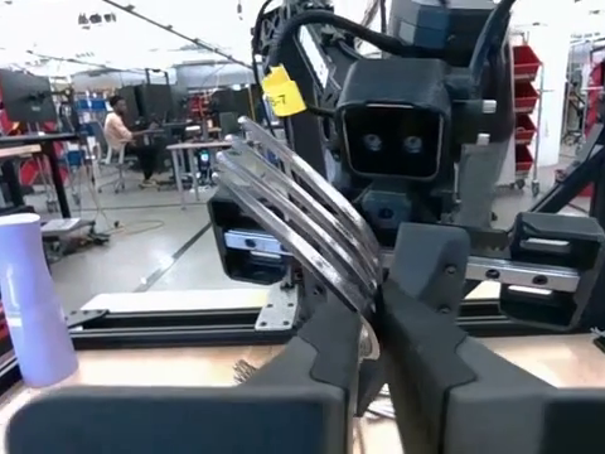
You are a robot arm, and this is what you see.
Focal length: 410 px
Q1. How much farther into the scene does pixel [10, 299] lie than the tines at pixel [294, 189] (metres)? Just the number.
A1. 0.365

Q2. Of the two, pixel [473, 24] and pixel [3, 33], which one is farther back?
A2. pixel [3, 33]

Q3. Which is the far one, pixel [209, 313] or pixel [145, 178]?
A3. pixel [145, 178]

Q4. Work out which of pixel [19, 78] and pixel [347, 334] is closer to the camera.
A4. pixel [347, 334]

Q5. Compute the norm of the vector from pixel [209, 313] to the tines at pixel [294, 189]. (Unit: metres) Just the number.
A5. 0.529

